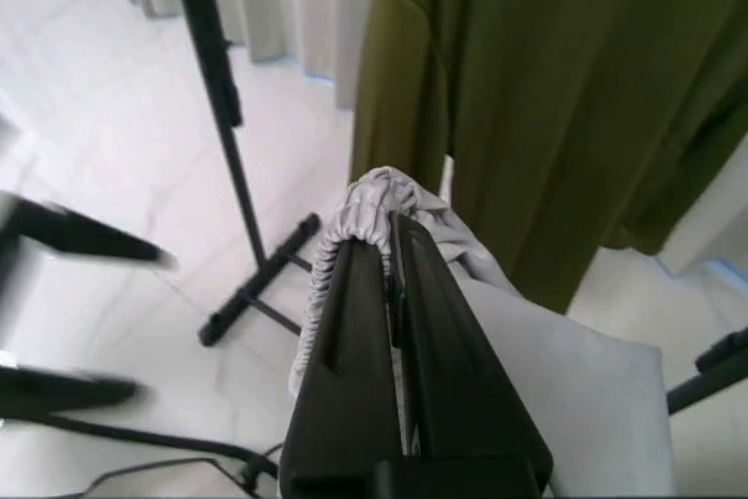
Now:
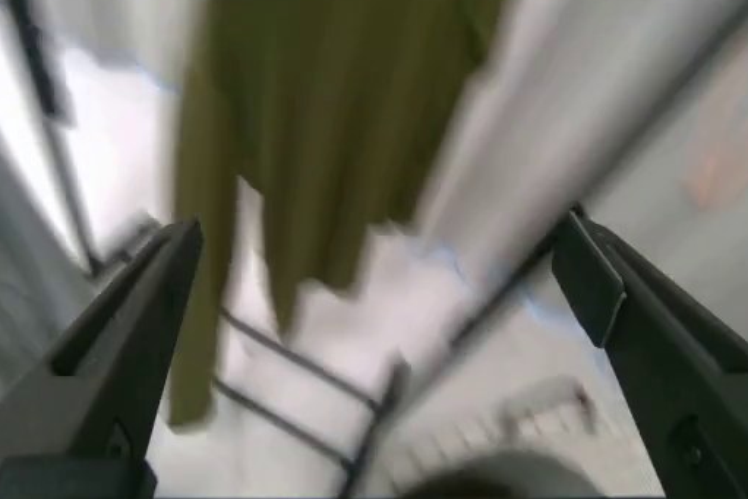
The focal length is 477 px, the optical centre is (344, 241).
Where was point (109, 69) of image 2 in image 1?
[265, 66]
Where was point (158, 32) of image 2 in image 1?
[311, 23]
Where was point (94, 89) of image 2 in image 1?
[253, 88]
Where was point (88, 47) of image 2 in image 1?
[246, 47]
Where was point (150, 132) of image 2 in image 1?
[307, 125]
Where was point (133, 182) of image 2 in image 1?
[295, 176]
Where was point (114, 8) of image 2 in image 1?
[269, 4]
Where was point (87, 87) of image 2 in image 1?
[247, 86]
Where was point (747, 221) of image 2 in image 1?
out of view
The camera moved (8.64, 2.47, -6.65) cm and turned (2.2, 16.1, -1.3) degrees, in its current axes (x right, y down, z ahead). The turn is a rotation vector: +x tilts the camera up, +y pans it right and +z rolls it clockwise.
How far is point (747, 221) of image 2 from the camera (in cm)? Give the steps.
Same point in image 1: out of view, so can't triangulate
Depth by eye ≈ 95.7 cm
